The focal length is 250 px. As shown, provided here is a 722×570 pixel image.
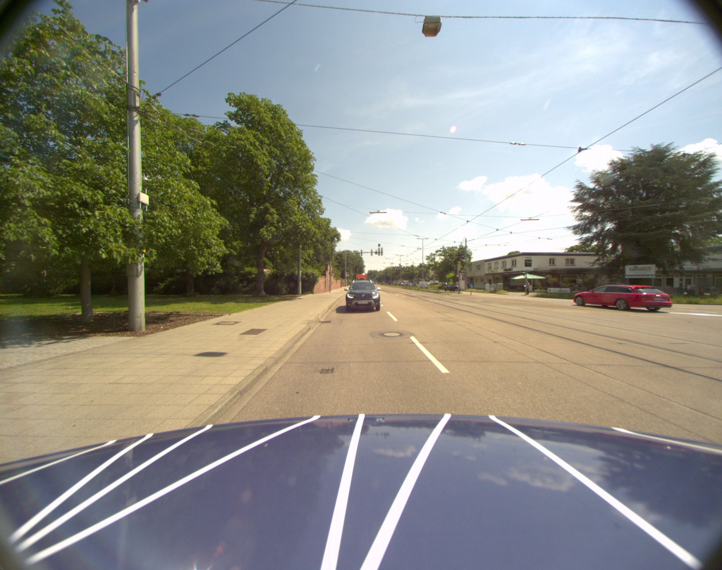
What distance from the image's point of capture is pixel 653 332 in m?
8.64

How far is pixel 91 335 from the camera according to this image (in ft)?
24.0

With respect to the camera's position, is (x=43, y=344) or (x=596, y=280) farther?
(x=596, y=280)

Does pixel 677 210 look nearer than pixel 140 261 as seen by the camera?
No

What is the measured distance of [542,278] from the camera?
44.5 meters

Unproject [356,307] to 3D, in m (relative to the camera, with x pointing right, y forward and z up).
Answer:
(-0.30, 12.73, -0.96)

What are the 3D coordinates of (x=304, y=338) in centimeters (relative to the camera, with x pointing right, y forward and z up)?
(-172, 756, -150)

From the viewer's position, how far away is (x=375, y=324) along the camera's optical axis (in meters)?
10.1

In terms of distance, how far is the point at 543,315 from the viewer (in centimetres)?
1271

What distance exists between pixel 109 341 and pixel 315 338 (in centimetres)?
547

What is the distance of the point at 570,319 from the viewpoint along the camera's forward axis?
38.2 ft

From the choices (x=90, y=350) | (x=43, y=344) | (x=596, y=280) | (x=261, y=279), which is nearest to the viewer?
(x=90, y=350)

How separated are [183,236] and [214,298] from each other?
13900 mm

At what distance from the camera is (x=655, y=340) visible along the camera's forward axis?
7417 millimetres

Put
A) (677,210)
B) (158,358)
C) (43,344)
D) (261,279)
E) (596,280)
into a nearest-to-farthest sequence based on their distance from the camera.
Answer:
(158,358)
(43,344)
(261,279)
(677,210)
(596,280)

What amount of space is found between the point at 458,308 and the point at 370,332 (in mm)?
9473

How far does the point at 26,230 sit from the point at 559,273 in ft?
176

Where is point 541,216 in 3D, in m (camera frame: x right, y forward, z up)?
(16.61, 23.58, 6.60)

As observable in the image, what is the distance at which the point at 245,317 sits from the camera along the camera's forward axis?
10912mm

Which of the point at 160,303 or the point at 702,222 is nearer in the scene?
the point at 160,303

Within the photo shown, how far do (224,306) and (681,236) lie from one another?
161ft

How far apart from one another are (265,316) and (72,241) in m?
6.39

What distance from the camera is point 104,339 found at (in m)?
6.97
